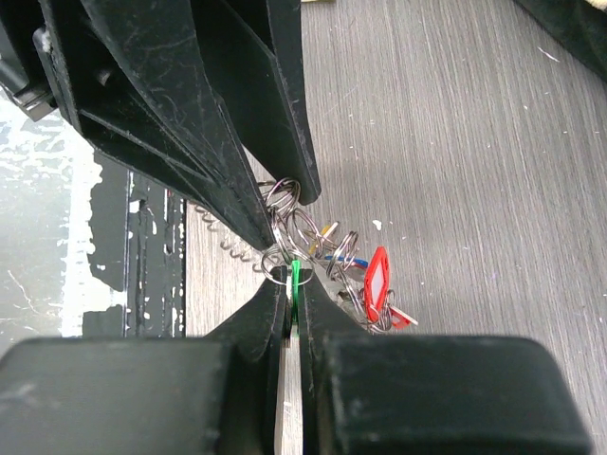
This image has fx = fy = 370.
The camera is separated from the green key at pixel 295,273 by 12.6 centimetres.
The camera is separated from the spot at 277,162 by 15.1 centimetres.
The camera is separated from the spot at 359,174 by 36.8 centimetres.
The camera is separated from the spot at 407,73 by 38.3 centimetres.
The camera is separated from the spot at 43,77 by 11.3 centimetres.
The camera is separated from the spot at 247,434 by 6.0 centimetres.
